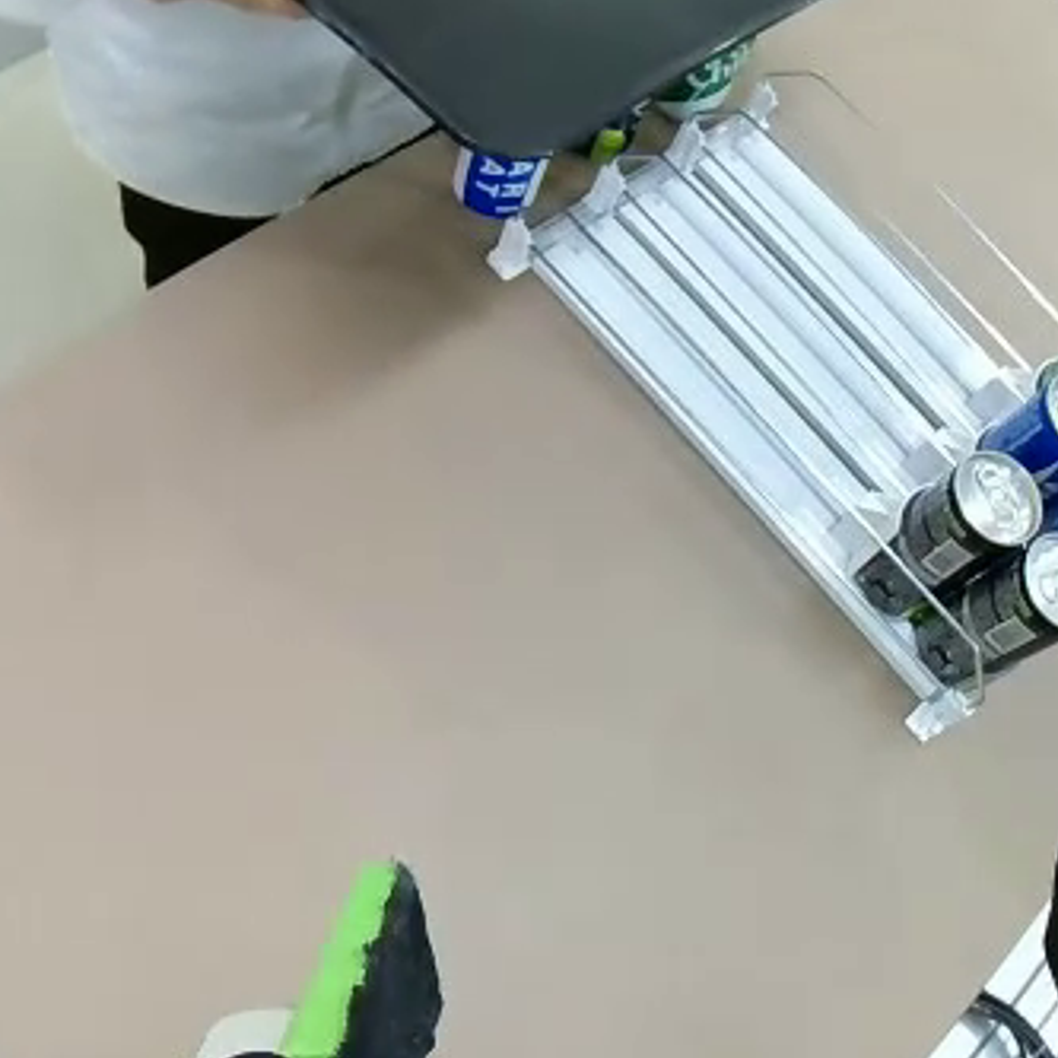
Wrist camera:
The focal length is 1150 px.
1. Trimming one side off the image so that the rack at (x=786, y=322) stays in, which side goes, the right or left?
left
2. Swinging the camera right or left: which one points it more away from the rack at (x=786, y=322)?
left
